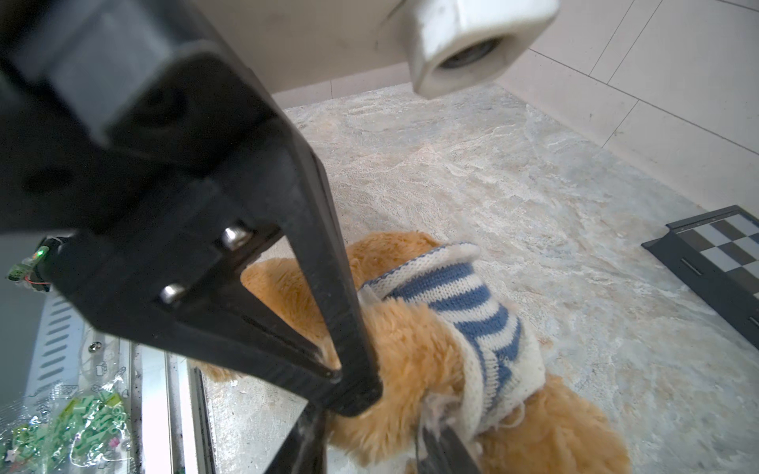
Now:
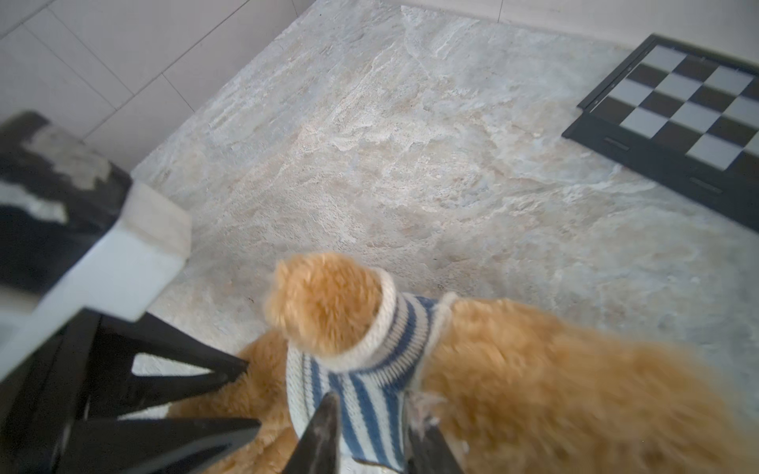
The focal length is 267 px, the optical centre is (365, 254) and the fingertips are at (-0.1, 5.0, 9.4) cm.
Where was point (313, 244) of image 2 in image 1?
[411, 226]
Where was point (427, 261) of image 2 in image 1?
[506, 281]
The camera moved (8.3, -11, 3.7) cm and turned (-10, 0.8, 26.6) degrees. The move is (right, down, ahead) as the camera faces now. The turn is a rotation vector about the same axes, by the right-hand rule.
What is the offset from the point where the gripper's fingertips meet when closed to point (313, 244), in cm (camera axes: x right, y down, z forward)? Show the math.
Match in image 1: (411, 226)
Lens distortion: small
Without the rotation = (411, 226) rotated by (10, -0.8, -26.6) degrees = (380, 162)
Shift in y = 162 − 244 = -82 px
Pixels from centre = 162 − 254 = -92 px
Depth = (focal length × move down − pixels from centre × move ahead) / shift = (267 × (-11) − (-92) × 3.7) / (-82) = (-2937 − (-340.4)) / (-82) = -2596.6 / (-82) = 31.7 cm
Right of the camera = (x − centre x) × depth / focal length = (313 − 365) × 31.7 / 267 = -6.2 cm
Down from the camera = (y − centre y) × depth / focal length = (244 − 254) × 31.7 / 267 = -1.2 cm
Offset = (right, down, depth) − fingertips = (-6.2, -1.2, 31.7) − (-0.1, 5.0, 9.4) = (-6.1, -6.2, 22.3) cm
Would closing now pinch that exact spot? no
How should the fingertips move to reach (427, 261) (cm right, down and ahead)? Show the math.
Match in image 1: (506, 281)
Lens distortion: small
Without the rotation = (506, 281) rotated by (10, -0.8, -26.6) degrees = (490, 170)
Shift in y = 170 − 261 = -91 px
Pixels from centre = 170 − 254 = -84 px
Depth = (focal length × move down − pixels from centre × move ahead) / shift = (267 × (-11) − (-84) × 3.7) / (-91) = (-2937 − (-310.8)) / (-91) = -2626.2 / (-91) = 28.9 cm
Right of the camera = (x − centre x) × depth / focal length = (427 − 365) × 28.9 / 267 = 6.7 cm
Down from the camera = (y − centre y) × depth / focal length = (261 − 254) × 28.9 / 267 = 0.8 cm
Offset = (right, down, depth) − fingertips = (6.7, 0.8, 28.9) − (-0.1, 5.0, 9.4) = (6.8, -4.2, 19.5) cm
Would closing now pinch that exact spot? no
